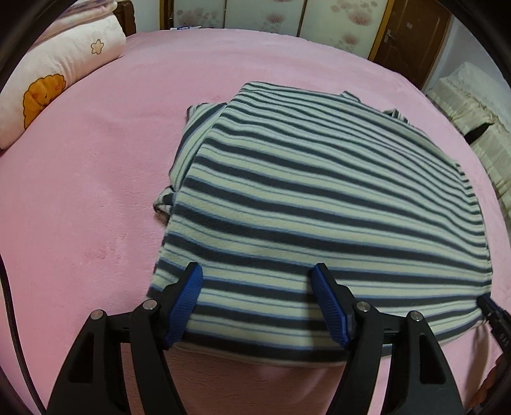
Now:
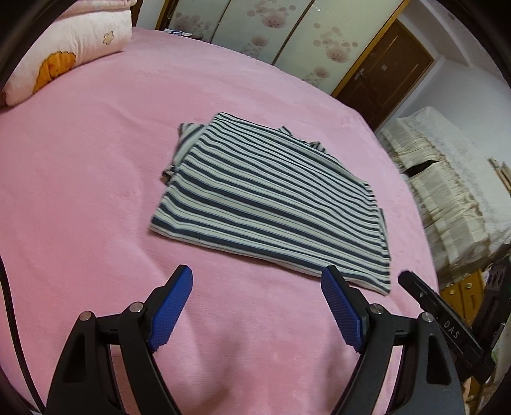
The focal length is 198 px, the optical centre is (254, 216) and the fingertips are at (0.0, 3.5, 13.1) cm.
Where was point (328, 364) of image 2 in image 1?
out of view
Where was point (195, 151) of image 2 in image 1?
[219, 136]
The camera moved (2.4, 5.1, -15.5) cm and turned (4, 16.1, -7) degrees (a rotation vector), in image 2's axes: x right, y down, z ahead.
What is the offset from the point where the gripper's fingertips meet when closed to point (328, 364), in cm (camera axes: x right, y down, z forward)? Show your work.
In image 1: out of view, so can't triangulate
Depth by eye ≈ 20.4 cm
Right of the camera ≈ 10.2 cm
Down from the camera ≈ 20.6 cm
Offset = (right, down, depth) - fingertips = (10.2, 20.6, 20.4) - (0.0, 3.5, 13.1) = (10.2, 17.1, 7.3) cm
Is that point where the fingertips would close? no
